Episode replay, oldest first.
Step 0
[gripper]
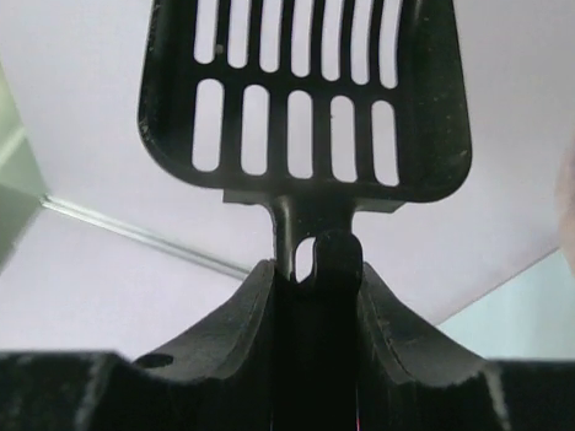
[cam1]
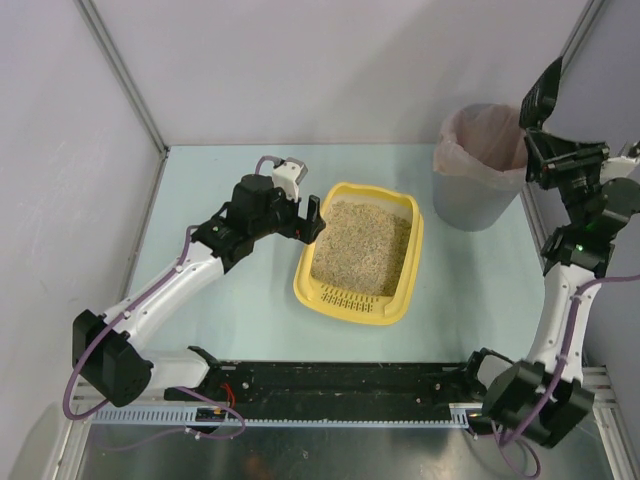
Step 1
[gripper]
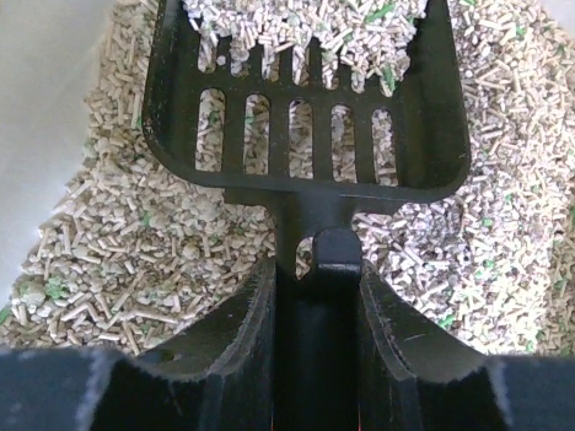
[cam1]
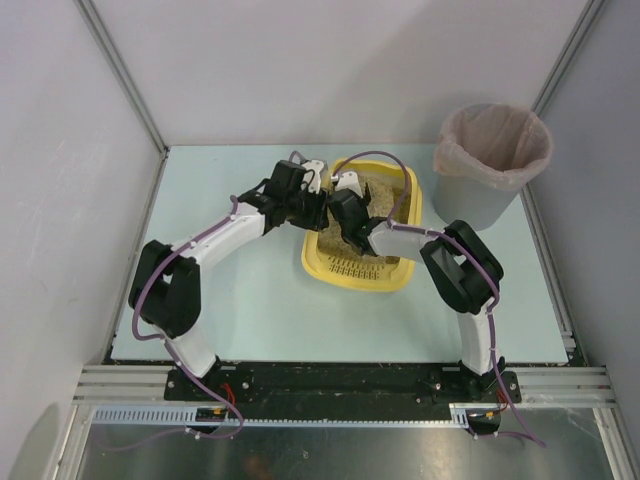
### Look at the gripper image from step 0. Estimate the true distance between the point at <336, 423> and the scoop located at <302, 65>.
around 129 millimeters

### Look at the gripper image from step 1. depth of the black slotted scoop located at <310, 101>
around 172 millimeters

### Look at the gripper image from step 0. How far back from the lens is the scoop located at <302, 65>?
around 187 millimeters

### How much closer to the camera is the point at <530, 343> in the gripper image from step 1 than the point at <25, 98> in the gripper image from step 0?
648 millimeters

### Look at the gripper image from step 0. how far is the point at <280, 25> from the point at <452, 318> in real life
around 919 millimeters

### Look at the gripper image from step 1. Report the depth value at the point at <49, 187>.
around 179 millimeters

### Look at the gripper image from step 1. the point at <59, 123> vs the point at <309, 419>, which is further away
the point at <59, 123>

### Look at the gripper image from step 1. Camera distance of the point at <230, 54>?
around 172 millimeters

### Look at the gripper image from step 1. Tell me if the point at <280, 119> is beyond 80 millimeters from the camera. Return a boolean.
true

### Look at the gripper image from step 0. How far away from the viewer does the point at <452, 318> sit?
around 981 millimeters

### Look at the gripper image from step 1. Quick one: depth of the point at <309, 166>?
around 167 millimeters

